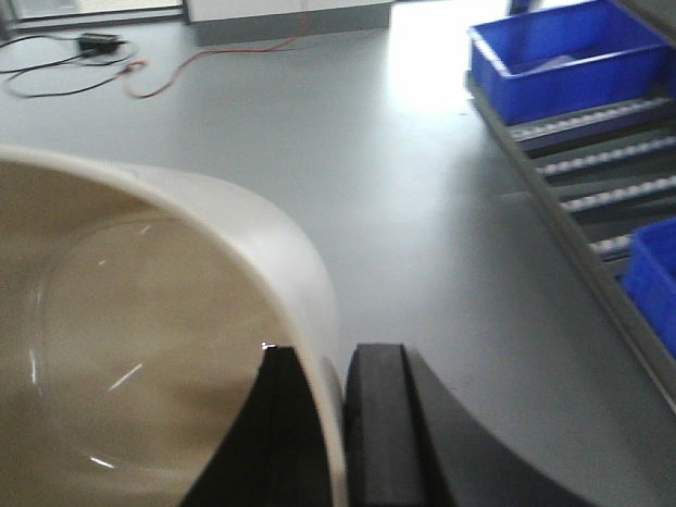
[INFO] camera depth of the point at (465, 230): 1.56 meters
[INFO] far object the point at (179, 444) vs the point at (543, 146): The point at (543, 146)
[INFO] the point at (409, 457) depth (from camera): 0.09 meters
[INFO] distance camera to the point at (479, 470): 0.08 meters
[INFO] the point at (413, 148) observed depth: 1.85 meters
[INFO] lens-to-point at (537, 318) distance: 1.33 meters
